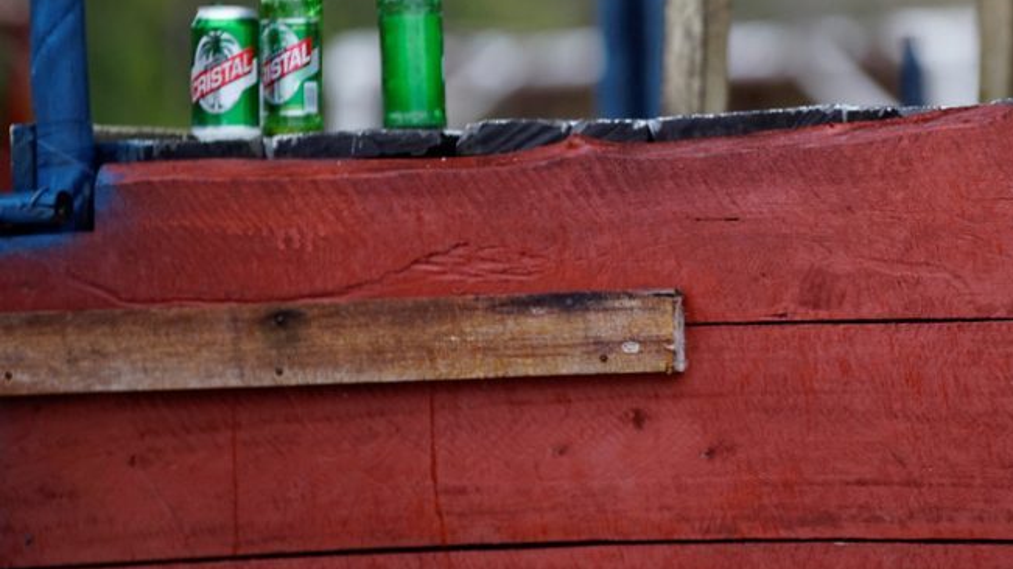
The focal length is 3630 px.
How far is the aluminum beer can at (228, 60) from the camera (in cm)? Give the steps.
Edge pixels: (223, 5), (223, 129)
True span: about 18.8 cm
Span in the image = 129 - 5 = 124 px
Distance from the camera = focal length * true span / span in the image = 3630 * 18.8 / 124 = 550.4 cm
